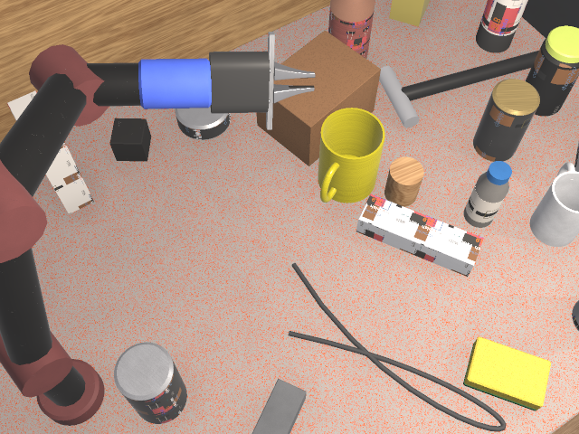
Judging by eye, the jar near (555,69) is 97.1 centimeters from the camera.
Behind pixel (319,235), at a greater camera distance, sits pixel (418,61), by 16.5 centimeters.
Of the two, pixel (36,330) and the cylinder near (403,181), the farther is the cylinder near (403,181).
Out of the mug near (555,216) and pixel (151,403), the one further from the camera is the mug near (555,216).
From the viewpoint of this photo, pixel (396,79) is 107.4 centimeters away.
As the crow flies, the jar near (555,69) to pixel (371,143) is 29.0 centimeters.
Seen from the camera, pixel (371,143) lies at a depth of 97.1 centimeters.
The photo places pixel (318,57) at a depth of 99.7 centimeters.
